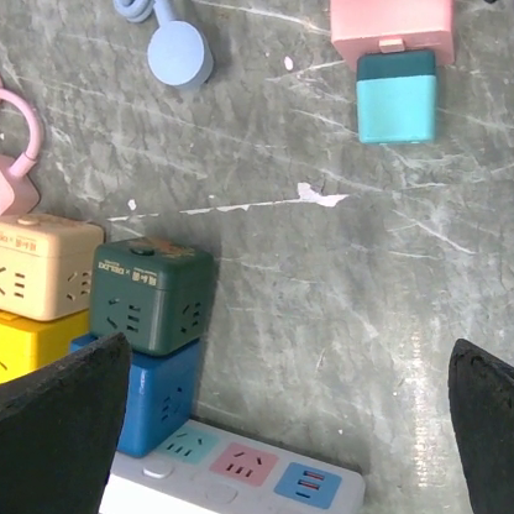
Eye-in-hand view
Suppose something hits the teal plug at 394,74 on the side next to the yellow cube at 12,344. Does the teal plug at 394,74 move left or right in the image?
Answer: right
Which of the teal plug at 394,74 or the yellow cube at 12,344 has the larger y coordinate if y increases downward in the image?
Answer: the yellow cube
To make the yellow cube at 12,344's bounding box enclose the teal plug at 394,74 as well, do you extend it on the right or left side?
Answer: right
